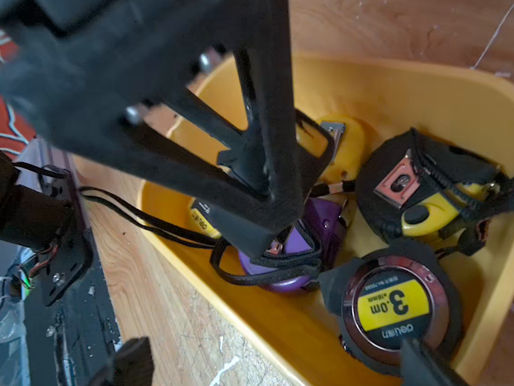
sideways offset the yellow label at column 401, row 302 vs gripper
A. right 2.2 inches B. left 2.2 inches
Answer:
A
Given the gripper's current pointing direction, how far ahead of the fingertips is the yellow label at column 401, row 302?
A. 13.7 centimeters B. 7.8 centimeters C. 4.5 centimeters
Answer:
C
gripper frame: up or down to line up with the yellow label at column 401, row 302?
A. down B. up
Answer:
A
